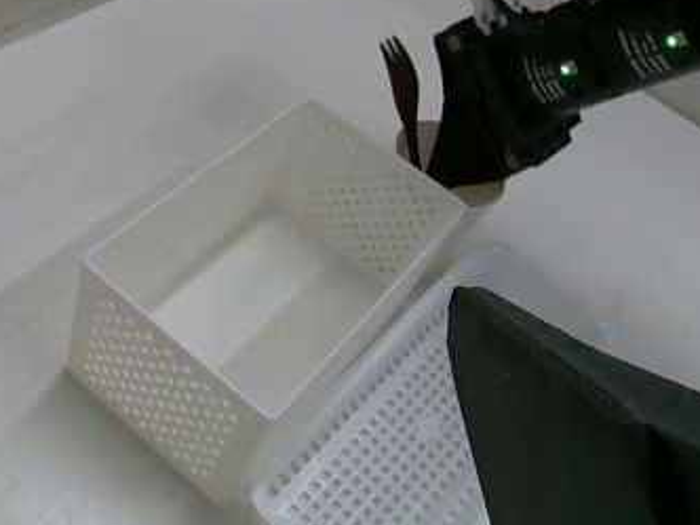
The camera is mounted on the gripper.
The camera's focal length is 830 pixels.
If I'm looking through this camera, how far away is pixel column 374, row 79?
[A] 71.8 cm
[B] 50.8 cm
A

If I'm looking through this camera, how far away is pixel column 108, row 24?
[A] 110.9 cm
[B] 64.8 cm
B

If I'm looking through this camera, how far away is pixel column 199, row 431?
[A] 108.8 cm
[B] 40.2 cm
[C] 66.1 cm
B

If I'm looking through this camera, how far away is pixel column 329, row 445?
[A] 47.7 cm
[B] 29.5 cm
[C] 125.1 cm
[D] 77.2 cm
A

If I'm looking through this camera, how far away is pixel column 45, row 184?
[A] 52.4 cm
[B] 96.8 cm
A

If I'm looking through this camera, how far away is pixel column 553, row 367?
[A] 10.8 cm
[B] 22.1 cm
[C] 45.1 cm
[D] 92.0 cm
A

